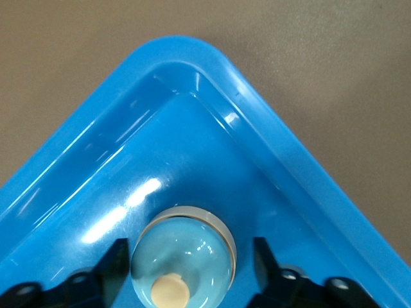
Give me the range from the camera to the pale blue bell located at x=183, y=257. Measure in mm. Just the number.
138
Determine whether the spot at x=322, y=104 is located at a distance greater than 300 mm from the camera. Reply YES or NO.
NO
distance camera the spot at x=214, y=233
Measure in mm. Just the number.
147
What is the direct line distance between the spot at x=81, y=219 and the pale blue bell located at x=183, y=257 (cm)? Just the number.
9
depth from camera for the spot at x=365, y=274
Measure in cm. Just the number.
14
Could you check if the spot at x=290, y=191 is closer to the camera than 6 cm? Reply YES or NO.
NO
